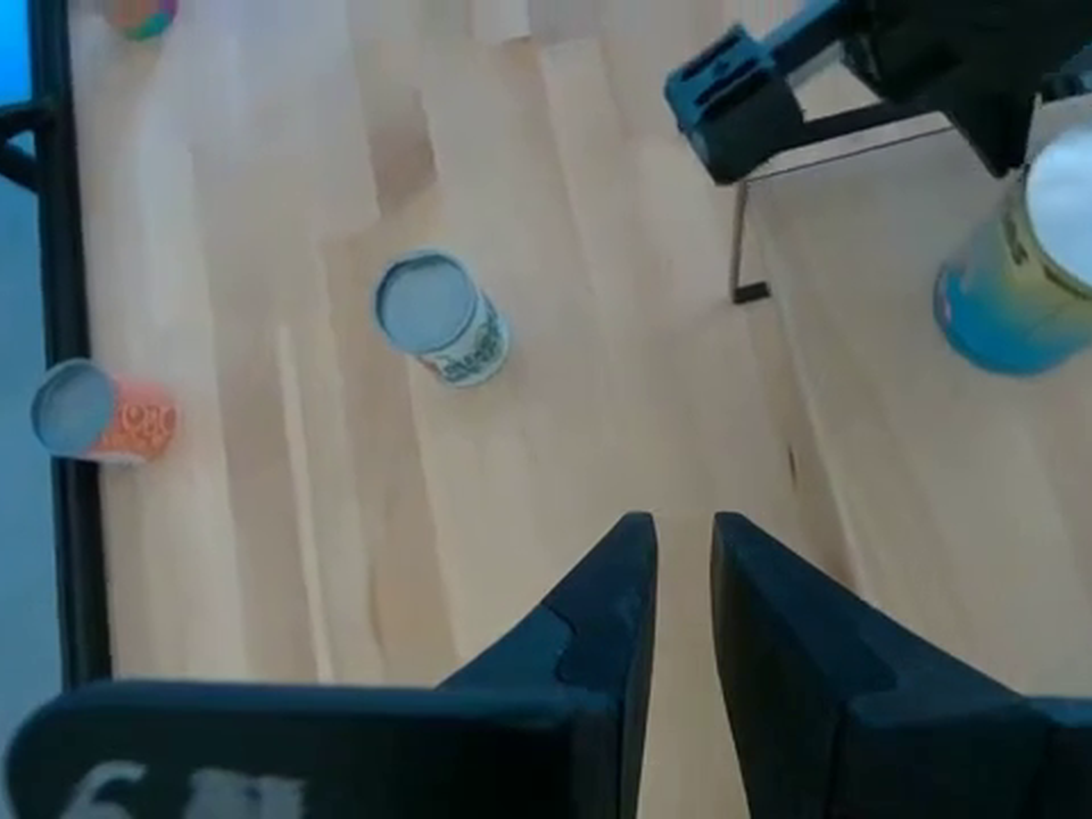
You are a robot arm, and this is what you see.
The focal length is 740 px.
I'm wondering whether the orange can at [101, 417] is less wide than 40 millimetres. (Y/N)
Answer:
N
